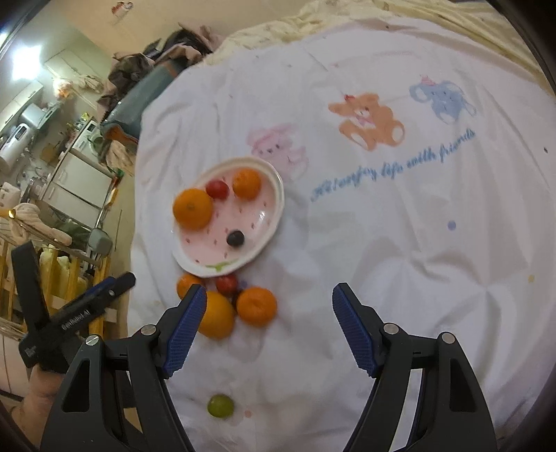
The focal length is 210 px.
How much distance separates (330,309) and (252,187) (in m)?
0.19

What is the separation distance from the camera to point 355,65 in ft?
1.07

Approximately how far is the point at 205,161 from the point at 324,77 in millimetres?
305

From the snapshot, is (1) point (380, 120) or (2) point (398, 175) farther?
(1) point (380, 120)

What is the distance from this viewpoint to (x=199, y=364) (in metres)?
0.23

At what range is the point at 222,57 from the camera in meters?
0.59

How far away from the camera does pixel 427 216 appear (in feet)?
0.63

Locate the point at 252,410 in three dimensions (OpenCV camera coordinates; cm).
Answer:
(-1.9, 19.9, 17.7)

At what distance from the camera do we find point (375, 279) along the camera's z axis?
0.19 meters

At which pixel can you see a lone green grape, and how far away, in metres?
[220, 405], 0.180 metres

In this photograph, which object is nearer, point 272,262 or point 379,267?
point 379,267

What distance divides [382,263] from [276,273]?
122mm

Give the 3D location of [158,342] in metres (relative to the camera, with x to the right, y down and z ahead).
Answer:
(-0.044, 0.044, 0.068)

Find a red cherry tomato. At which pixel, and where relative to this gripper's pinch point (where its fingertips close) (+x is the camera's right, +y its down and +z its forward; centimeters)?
[217,190], offset (-8.4, -10.2, 20.0)

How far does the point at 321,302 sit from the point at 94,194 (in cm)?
275.2

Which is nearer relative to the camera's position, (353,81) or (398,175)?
(398,175)

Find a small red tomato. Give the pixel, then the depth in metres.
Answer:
(227, 283), 0.253 metres

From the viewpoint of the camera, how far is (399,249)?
20.1 centimetres

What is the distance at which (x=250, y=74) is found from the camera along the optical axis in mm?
469

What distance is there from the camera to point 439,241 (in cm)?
17.5
